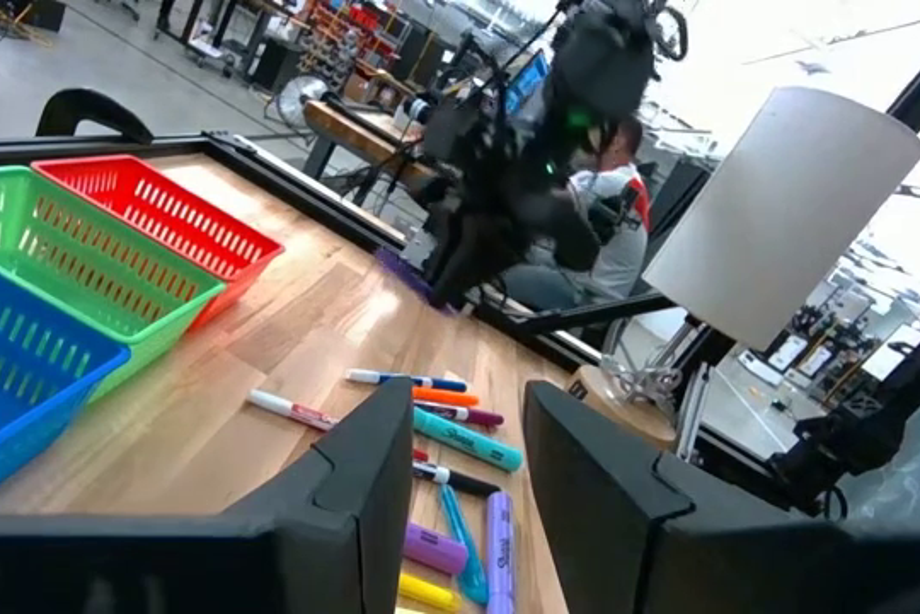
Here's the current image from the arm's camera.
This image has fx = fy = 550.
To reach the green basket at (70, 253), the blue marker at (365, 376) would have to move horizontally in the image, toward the left.
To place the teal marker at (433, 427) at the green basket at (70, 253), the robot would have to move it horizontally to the left in the image.
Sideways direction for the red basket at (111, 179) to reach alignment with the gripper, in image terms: right.
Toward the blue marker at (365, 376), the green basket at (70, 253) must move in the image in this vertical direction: down.
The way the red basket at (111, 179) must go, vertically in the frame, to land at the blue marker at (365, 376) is down.
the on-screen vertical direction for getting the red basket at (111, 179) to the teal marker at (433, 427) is down
